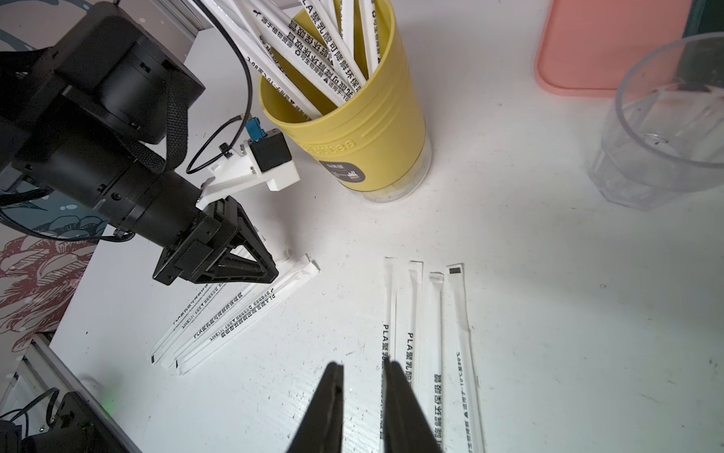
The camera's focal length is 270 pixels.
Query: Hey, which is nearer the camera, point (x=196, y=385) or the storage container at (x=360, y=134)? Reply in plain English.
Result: For point (x=196, y=385) versus the storage container at (x=360, y=134), closer to the camera is the storage container at (x=360, y=134).
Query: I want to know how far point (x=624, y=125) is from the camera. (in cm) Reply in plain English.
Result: The distance between the lens and point (x=624, y=125) is 17 cm.
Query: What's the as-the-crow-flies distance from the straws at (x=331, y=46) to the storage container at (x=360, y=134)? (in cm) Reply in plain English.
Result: The Euclidean distance from the straws at (x=331, y=46) to the storage container at (x=360, y=134) measures 8 cm.
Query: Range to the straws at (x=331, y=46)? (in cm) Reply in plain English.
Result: Seen from the camera, the straws at (x=331, y=46) lies at a depth of 22 cm.
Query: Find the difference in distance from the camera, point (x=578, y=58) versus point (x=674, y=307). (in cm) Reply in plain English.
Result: Seen from the camera, point (x=578, y=58) lies further off than point (x=674, y=307) by about 7 cm.
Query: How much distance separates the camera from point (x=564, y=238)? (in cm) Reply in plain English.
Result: Point (x=564, y=238) appears at a camera distance of 24 cm.
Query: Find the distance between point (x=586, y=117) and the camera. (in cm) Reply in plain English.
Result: The z-distance from the camera to point (x=586, y=117) is 26 cm.
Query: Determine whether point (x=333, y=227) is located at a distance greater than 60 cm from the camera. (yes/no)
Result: no
